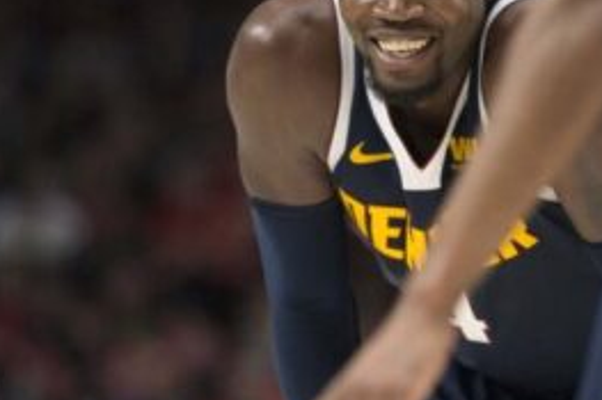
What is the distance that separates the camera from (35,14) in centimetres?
3473

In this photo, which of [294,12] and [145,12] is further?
[145,12]

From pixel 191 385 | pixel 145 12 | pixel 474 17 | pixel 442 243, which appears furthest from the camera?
pixel 145 12

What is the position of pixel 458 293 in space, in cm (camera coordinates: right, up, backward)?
(21, -13, -662)

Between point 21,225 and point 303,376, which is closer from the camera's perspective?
point 303,376

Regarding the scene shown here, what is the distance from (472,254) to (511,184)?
123 mm

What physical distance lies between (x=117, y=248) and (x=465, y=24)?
19.8 meters

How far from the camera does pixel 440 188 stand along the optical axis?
10.3m

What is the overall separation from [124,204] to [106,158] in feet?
1.88

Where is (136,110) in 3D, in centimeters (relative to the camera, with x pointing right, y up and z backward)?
(-109, 59, -3243)

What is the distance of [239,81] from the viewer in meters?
10.4

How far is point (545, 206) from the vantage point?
10.3 metres

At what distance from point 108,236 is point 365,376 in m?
23.8

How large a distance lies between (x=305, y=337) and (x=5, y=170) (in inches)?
812

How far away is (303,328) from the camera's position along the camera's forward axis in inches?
417

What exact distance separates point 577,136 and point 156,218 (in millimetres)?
24268

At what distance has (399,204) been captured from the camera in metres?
10.4

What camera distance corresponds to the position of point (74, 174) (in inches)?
1230

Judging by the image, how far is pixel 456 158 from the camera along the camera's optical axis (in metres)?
10.3

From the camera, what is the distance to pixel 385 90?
1016 cm

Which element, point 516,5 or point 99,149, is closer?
point 516,5

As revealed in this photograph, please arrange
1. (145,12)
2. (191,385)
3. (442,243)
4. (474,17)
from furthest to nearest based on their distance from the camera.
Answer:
(145,12)
(191,385)
(474,17)
(442,243)

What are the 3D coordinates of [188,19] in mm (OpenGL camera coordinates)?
(-796, 1284, -34775)
